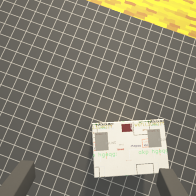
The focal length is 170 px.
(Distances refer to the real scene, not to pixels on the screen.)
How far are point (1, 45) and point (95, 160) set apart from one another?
273mm

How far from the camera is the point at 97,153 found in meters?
0.19

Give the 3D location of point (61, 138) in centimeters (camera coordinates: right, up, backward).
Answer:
(-6.3, -6.9, -29.0)

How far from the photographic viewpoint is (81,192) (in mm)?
278

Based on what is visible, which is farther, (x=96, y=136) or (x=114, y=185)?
(x=114, y=185)

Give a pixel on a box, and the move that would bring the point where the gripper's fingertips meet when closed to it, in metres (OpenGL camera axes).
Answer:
(129, 148), offset (0.037, -0.012, -0.090)

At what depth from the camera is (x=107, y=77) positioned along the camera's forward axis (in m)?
0.31

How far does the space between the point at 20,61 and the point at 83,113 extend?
5.88 inches

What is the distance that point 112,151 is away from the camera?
19.2 cm

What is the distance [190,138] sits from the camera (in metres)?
0.29

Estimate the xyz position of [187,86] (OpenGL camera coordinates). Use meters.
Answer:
(0.164, 0.021, -0.305)

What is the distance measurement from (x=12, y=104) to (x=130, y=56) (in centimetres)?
22.8

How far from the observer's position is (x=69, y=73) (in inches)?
12.10

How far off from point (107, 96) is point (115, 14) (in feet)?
0.53

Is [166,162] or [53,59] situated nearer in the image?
[166,162]

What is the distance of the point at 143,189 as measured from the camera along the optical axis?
0.28m

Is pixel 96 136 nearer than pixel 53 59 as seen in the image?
Yes

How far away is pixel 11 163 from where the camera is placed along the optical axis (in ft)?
0.93
